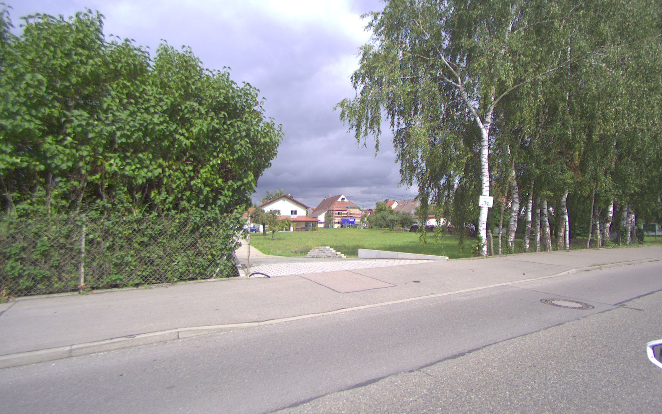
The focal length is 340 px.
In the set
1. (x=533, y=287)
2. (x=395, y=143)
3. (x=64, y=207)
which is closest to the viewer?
(x=64, y=207)

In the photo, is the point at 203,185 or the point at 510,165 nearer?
the point at 203,185

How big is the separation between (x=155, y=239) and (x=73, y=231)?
154cm

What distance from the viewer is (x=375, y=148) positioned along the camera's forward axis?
13.8 m

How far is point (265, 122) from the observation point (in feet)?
23.7

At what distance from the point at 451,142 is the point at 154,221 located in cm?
1262

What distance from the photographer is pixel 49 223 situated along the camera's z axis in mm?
5632

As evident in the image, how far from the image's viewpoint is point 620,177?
1772 cm

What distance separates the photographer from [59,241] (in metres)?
5.69

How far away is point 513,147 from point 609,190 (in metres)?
7.79

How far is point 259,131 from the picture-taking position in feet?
22.4

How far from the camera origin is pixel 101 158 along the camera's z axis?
5799mm

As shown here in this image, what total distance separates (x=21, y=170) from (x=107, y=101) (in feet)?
6.43

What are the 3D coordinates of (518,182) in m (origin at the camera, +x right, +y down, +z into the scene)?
(7.50, -1.06, 13.75)

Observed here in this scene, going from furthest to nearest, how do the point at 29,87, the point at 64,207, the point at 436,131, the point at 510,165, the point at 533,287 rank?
the point at 510,165
the point at 436,131
the point at 533,287
the point at 64,207
the point at 29,87

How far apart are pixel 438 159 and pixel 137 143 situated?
9.69 m

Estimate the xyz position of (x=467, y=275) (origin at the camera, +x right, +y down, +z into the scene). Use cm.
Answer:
(310, 148, 788)

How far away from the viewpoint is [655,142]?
14034 mm

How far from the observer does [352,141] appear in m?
13.5

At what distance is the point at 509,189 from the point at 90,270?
13.5 m

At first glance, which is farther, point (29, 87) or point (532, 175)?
point (532, 175)

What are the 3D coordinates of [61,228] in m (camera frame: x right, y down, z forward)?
(-4.44, 0.30, 5.55)

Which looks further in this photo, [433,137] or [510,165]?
[433,137]
